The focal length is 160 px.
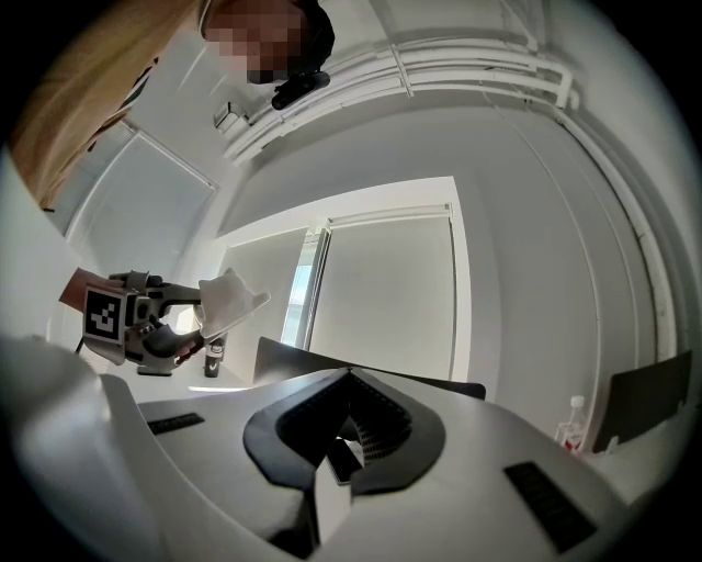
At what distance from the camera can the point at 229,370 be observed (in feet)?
2.458

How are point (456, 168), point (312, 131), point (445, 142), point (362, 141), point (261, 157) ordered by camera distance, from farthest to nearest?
point (261, 157) > point (312, 131) > point (362, 141) > point (445, 142) > point (456, 168)

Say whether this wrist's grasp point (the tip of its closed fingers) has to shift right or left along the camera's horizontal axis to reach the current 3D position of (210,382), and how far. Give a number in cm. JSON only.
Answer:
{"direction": "left", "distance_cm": 61.3}

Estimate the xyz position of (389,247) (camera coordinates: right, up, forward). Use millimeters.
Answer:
(207, 189, 827)

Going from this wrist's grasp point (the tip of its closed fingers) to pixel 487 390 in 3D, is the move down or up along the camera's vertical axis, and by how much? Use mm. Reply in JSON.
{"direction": "down", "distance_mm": 235}

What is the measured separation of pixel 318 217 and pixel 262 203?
62.9 cm

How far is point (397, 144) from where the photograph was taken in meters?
0.812

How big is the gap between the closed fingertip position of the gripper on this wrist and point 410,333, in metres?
0.638

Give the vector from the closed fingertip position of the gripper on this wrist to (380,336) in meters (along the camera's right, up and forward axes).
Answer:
(0.143, -0.180, 0.610)

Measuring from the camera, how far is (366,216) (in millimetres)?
924

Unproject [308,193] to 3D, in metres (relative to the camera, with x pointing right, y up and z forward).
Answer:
(-0.256, 0.569, 0.951)

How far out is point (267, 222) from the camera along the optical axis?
1137 mm

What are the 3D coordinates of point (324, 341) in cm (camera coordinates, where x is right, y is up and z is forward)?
(-13.2, -29.8, 82.8)

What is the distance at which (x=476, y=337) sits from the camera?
1.265 feet

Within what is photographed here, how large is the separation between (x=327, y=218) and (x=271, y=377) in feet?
3.053

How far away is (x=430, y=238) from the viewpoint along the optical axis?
2.454 feet

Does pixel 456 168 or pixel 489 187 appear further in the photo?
pixel 456 168

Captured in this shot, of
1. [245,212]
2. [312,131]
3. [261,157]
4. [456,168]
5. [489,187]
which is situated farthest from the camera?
[261,157]

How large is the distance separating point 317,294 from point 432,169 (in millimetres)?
874

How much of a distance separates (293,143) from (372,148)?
1.368 meters

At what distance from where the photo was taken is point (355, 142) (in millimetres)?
1004

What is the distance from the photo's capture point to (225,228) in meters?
1.488

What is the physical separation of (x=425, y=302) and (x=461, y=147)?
835mm

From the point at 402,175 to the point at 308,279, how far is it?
76.8 centimetres

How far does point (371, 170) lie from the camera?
81.1cm

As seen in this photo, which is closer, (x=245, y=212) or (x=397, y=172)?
(x=397, y=172)

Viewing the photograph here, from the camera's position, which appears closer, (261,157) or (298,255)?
(298,255)
